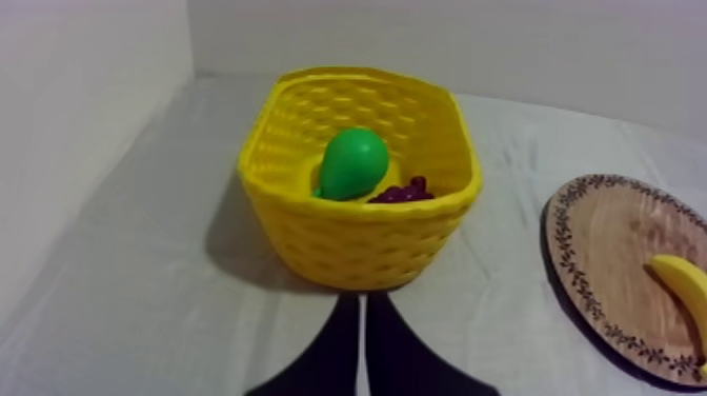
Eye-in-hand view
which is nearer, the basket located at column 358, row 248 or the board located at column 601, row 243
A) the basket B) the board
A
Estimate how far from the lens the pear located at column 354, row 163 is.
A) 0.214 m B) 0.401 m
B
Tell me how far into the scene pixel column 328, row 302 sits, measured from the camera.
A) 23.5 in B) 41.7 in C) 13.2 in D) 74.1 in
C
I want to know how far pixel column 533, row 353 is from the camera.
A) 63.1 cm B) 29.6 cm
B
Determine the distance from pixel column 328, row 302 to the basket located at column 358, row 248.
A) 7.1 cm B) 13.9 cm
A
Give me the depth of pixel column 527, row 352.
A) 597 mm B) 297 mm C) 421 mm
B
